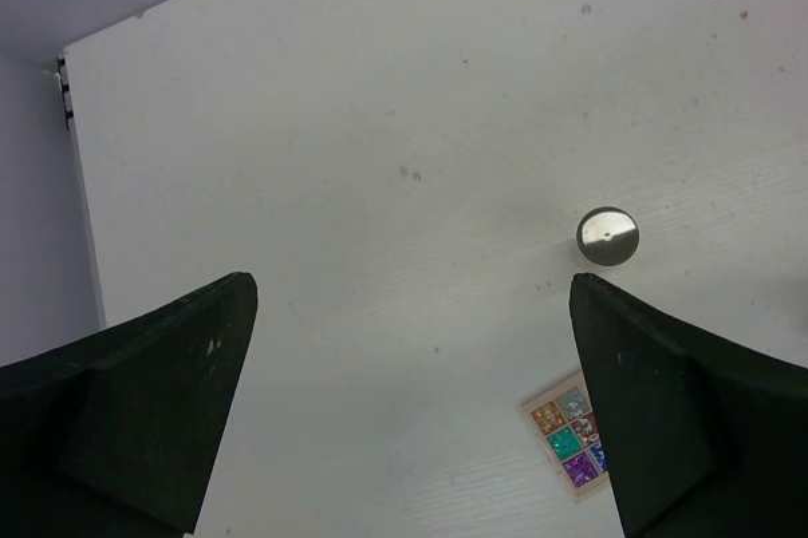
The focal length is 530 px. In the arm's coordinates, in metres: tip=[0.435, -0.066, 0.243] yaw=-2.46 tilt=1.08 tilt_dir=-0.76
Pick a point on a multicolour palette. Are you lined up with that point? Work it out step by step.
Multicolour palette: at (567, 432)
Where the gripper would land if lowered vertically: (503, 305)
Offset right in the picture ≈ 0.041 m
Offset up in the picture ≈ -0.087 m
Picture right, in the arm's axes = (cos(yaw), sin(yaw)) = (cos(-2.46), sin(-2.46)) = (-0.777, -0.630)
Picture up, in the arm's axes = (-sin(yaw), cos(yaw)) = (0.630, -0.777)
Move = offset right × picture right + offset up × picture up = 0.041 × (-0.777, -0.630) + (-0.087) × (0.630, -0.777) = (-0.087, 0.042) m
Target = tip + move = (0.435, -0.066) + (-0.087, 0.042) = (0.348, -0.024) m
Distance to move = √((-0.087)² + 0.042²) = 0.097 m
Lined up (within 0.02 m)? 0.097 ≥ 0.02, so no
